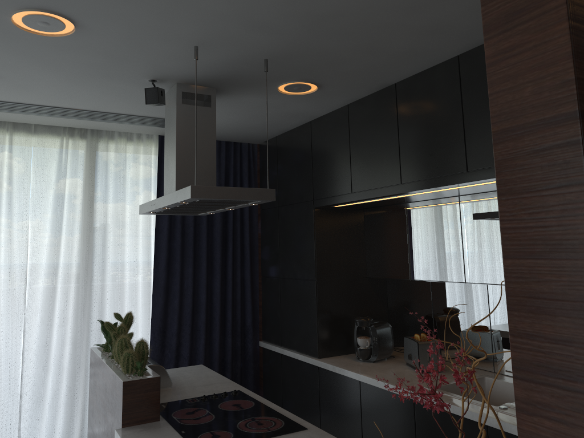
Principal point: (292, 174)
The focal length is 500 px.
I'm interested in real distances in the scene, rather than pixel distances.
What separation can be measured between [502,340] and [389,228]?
108cm

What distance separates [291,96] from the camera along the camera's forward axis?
10.9 ft

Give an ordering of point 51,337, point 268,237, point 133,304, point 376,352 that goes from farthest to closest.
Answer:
point 268,237 → point 133,304 → point 51,337 → point 376,352

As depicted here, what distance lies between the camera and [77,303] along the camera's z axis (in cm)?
390

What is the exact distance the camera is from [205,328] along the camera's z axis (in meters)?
4.26

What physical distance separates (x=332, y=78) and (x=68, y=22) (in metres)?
1.46

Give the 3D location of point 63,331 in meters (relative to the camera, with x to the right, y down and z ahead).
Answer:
(-1.73, 1.19, 3.81)

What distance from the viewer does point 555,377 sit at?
528mm

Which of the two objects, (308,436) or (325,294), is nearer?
(308,436)

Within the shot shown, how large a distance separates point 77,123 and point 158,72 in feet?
4.54

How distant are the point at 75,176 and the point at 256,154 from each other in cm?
160

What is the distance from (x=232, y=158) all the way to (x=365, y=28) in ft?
8.26

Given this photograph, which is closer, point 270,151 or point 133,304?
point 133,304

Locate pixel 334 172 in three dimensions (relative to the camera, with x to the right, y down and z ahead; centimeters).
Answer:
(31, -1, 362)

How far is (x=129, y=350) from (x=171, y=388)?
63 centimetres

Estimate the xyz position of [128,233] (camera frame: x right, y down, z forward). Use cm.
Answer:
(-136, 50, 420)

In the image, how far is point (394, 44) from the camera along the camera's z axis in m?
2.52

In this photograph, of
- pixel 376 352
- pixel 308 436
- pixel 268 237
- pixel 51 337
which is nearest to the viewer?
pixel 308 436

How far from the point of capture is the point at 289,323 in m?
4.07

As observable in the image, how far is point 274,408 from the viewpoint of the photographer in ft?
8.36

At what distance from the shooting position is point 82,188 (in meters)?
4.07

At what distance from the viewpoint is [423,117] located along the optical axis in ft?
9.39
